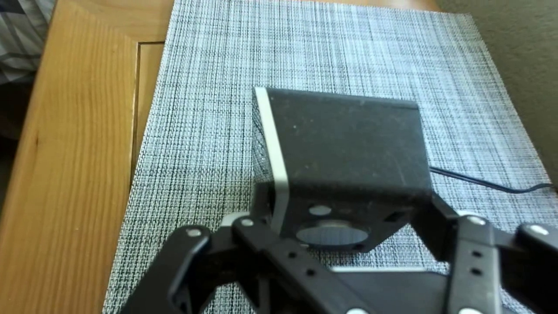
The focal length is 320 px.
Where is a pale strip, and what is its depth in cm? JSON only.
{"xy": [274, 144], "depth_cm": 14.1}
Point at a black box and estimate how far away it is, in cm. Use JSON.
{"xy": [348, 152], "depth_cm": 14.4}
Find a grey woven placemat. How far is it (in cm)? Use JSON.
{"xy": [205, 109], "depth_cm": 26.6}
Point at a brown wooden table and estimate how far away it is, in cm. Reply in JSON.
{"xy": [87, 152], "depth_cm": 23.5}
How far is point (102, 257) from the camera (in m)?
0.203
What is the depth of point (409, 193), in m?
0.138
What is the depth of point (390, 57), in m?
0.323
